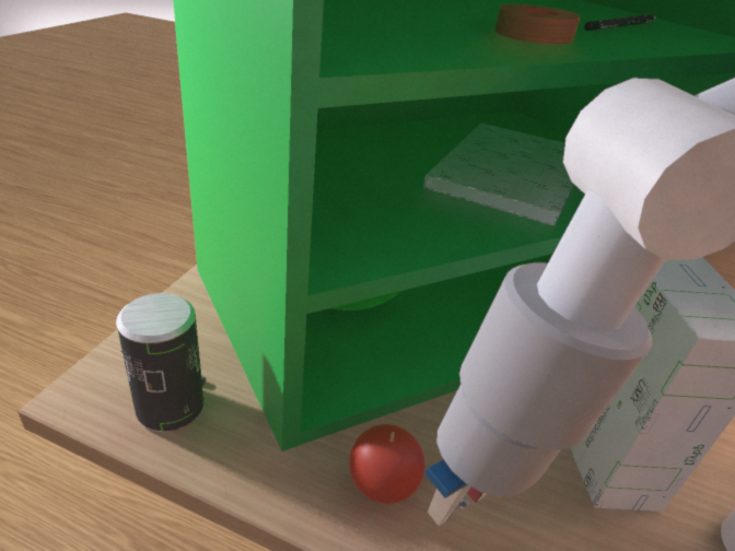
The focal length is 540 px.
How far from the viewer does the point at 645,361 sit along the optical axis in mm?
438

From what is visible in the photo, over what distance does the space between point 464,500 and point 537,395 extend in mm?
144

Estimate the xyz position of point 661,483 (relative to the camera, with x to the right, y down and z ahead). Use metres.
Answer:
(0.249, 0.178, 0.479)

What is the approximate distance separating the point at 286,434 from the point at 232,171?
0.242 m

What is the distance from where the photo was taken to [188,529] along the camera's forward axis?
1208 millimetres

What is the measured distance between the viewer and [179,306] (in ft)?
1.550

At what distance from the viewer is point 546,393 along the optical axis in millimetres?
249

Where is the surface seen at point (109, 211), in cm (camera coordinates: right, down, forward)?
(-112.5, -27.8, 229.3)

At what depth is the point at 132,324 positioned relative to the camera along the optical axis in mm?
447

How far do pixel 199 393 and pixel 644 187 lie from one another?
0.433 meters

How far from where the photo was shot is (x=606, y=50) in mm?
457

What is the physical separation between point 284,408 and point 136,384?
0.443 ft

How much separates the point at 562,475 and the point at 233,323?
362 millimetres

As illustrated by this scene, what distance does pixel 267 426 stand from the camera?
52.7 centimetres

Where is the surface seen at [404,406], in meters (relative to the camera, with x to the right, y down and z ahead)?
(0.036, 0.135, 0.563)

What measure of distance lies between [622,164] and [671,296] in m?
0.256

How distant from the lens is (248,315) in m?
0.513

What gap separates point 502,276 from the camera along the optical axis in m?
0.760
